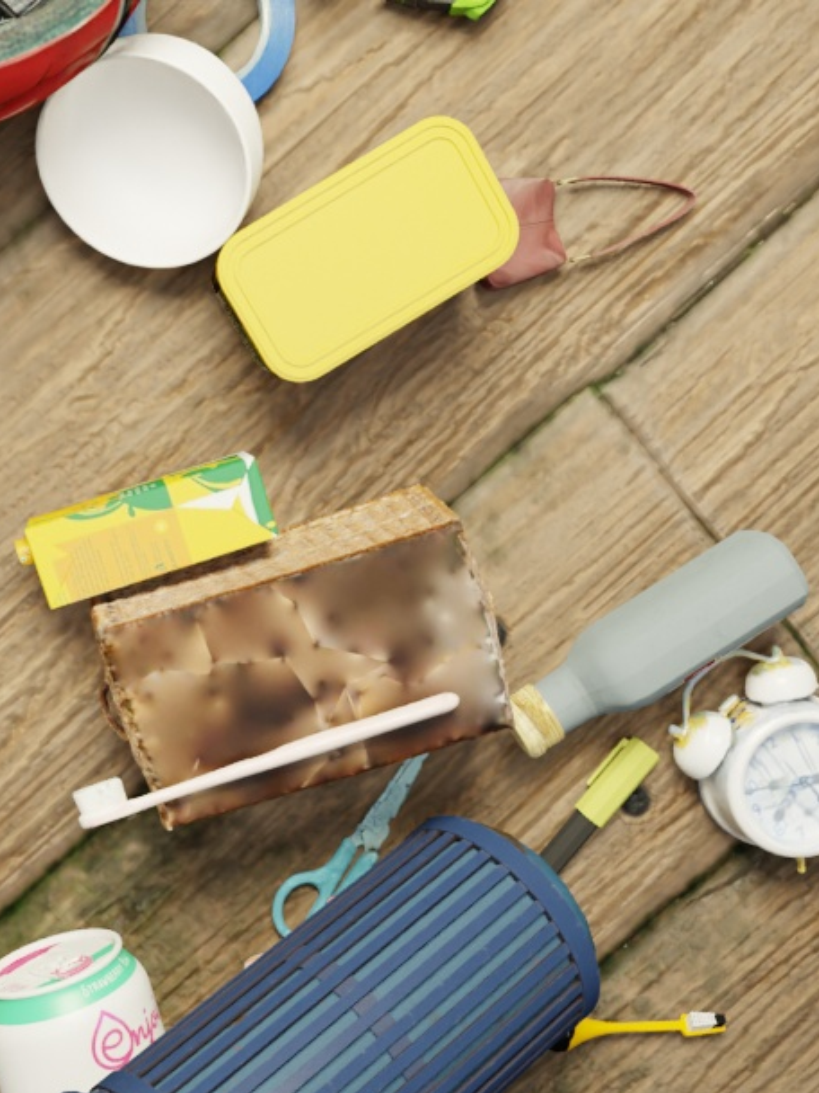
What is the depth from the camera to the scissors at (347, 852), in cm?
88.4
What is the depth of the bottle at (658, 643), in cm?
85.0
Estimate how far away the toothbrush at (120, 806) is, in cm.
74.8
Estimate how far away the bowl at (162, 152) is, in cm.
77.5
